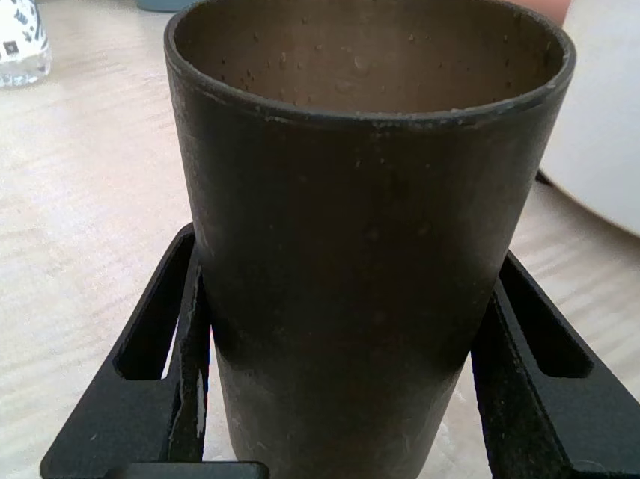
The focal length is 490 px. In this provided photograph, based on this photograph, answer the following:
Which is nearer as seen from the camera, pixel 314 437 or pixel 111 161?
pixel 314 437

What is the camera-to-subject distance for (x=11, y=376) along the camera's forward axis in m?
0.18

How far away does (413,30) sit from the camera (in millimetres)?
107

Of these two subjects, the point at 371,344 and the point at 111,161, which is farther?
the point at 111,161

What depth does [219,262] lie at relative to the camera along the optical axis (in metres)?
0.08

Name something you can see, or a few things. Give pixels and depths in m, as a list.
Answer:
- cup (363, 240): 0.066 m

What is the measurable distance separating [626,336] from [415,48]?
173mm

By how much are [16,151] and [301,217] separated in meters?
0.35

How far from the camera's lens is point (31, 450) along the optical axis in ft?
0.51

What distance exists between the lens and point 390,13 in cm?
10.8

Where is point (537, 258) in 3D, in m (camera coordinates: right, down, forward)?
(0.112, 0.010, 0.257)

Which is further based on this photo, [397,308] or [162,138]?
[162,138]

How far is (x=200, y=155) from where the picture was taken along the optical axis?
2.73 inches

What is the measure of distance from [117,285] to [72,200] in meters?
0.09

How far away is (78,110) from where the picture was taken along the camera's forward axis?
390 millimetres

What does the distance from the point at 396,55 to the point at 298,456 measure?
0.09m

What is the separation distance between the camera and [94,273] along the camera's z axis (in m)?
0.23

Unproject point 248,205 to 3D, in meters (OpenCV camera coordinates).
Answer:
(-0.010, -0.005, 0.068)
